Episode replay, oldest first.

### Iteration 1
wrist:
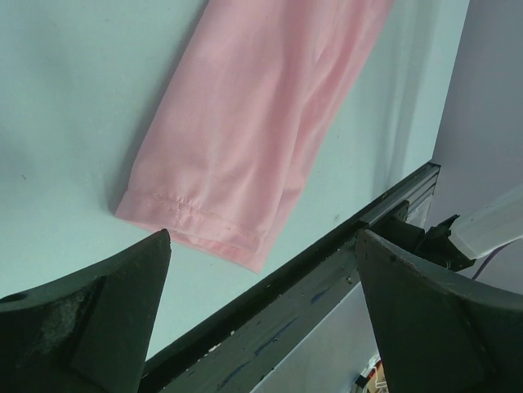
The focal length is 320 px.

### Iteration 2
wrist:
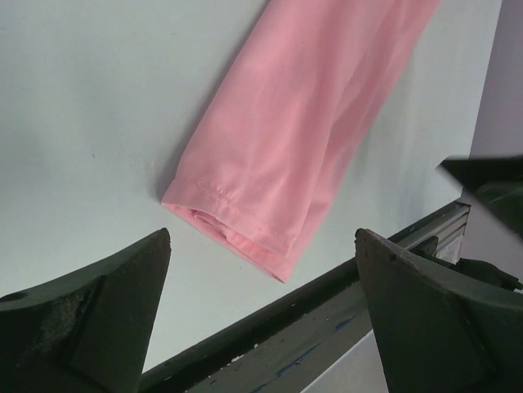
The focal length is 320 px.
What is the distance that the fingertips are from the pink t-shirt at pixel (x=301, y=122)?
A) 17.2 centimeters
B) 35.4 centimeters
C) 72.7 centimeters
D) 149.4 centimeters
A)
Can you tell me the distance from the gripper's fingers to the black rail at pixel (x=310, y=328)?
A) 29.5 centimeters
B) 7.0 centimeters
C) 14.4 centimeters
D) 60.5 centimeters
A)
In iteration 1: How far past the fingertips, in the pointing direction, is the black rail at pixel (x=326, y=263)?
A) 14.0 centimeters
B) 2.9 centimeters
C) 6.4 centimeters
A)
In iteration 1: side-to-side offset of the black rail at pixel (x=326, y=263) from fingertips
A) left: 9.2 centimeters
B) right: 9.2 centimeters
B)
